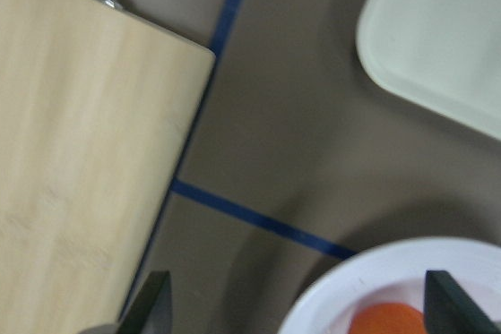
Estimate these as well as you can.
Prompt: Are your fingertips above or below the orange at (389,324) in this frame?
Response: above

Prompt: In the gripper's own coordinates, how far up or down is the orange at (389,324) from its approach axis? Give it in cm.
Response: down: 9cm

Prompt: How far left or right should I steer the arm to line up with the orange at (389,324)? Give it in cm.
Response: right: 8cm

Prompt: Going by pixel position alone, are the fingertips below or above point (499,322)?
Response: above

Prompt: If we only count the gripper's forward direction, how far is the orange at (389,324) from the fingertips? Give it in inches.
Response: 5in

